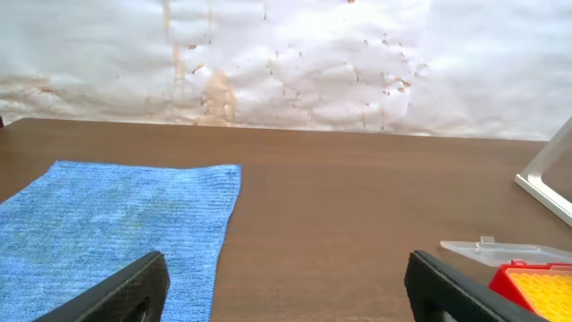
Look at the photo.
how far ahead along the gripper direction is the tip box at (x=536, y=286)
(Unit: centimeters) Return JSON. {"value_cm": 10.5}
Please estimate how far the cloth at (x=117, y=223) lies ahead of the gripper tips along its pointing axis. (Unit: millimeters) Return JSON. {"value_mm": 193}
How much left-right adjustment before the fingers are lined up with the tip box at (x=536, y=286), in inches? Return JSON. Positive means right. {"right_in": 7.9}
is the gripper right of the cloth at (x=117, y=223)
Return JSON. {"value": true}
